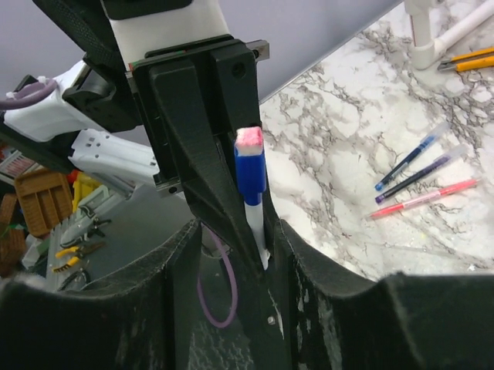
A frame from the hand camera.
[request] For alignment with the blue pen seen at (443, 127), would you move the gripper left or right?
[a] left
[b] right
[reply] [b]
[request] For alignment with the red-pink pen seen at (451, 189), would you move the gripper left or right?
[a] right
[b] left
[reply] [a]
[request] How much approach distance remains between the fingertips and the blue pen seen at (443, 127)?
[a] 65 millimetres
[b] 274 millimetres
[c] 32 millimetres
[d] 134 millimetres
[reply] [b]
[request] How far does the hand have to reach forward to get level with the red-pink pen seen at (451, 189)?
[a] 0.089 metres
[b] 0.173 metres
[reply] [b]
